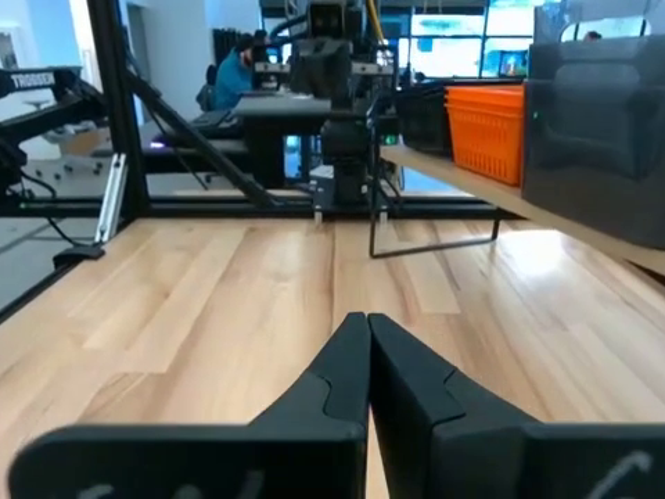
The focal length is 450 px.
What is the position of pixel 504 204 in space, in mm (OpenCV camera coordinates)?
(134, -35, 349)

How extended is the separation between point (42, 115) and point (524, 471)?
0.960 metres

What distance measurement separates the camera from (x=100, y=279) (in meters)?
0.539

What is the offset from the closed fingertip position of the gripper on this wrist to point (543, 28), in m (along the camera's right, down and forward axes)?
(0.121, -0.157, 0.171)

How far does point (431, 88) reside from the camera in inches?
17.71

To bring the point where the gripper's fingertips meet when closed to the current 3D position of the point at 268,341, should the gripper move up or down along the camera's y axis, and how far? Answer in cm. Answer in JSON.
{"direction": "down", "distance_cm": 6.6}

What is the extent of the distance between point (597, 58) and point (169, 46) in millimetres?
4806

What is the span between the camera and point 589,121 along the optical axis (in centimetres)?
25.5

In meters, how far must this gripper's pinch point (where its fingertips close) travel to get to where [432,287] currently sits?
0.424

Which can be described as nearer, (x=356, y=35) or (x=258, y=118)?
(x=356, y=35)

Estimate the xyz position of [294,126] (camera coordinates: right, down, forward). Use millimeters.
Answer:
(-86, -276, 1017)

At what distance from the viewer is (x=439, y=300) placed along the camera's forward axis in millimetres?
490

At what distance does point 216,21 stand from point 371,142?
167.69 inches

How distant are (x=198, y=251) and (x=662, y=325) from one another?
54.6cm

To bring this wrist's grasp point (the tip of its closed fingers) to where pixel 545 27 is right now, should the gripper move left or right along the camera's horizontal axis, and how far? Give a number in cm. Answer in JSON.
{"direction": "right", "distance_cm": 12.2}

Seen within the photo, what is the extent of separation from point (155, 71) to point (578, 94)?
485.0 cm

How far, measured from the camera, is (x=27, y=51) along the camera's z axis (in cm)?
384.4

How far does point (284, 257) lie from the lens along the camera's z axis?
60.1 cm

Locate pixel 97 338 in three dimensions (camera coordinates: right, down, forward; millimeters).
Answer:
(-221, 84, 419)

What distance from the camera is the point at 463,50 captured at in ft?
13.010

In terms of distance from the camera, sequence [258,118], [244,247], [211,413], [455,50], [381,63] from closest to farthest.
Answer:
[211,413], [381,63], [244,247], [258,118], [455,50]

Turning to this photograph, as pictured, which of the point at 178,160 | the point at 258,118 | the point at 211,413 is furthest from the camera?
the point at 258,118

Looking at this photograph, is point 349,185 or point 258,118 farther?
point 258,118

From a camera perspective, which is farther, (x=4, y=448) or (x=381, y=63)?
(x=381, y=63)

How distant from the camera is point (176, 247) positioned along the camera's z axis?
2.078 feet

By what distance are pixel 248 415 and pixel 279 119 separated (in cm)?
80.7

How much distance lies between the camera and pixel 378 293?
0.504 m
